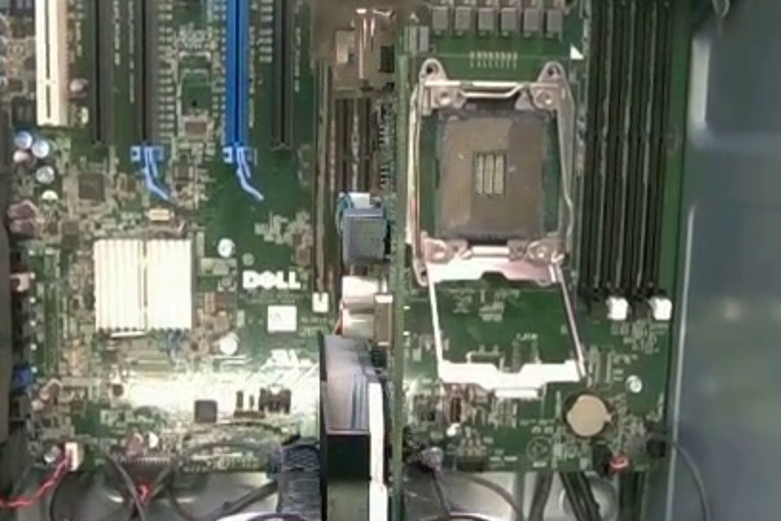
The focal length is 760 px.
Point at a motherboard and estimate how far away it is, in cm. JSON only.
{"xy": [201, 156], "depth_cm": 34.3}
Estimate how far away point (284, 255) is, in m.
0.348
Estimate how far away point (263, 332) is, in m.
0.352
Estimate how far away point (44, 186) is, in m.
0.342
